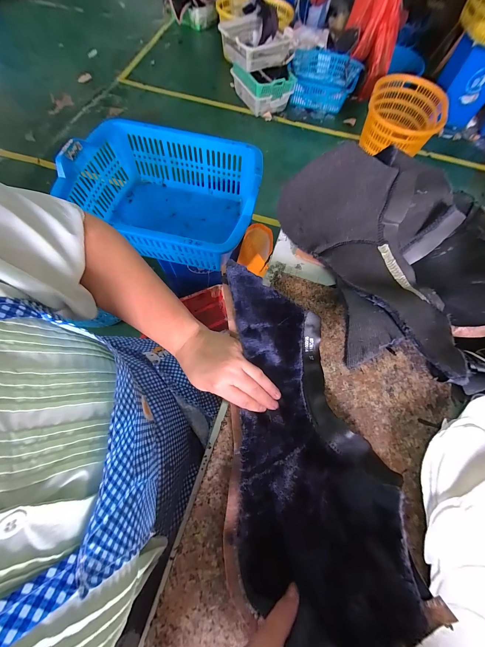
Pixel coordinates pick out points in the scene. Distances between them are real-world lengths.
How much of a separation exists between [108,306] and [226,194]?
0.749 meters

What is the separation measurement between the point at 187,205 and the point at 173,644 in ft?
3.199

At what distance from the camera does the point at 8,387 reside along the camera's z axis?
150 mm

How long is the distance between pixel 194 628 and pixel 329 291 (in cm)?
44.1

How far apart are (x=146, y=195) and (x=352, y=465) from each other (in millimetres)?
1018

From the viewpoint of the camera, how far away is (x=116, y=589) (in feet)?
0.540

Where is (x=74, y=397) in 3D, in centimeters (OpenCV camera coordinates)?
(-12.8, 5.6, 17.9)

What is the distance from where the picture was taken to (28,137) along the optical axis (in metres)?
1.732

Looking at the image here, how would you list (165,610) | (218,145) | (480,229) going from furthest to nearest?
(218,145)
(480,229)
(165,610)

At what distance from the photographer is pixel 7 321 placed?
0.538ft

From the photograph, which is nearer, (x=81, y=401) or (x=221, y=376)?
(x=81, y=401)

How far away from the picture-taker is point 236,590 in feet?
0.793

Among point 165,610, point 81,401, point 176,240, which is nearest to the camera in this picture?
point 81,401

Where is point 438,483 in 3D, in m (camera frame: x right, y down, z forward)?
(0.233, 0.191, 0.280)

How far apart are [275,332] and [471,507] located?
0.998 ft

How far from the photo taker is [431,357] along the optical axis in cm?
31.0

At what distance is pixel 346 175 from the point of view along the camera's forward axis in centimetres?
41.6

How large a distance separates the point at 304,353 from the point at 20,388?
0.290 meters

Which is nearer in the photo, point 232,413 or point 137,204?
point 232,413

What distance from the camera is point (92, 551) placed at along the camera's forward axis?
0.156 m

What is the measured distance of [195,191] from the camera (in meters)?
0.889

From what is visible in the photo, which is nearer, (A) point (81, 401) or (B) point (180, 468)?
(A) point (81, 401)

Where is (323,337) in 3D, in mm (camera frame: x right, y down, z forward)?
(126, 21, 364)
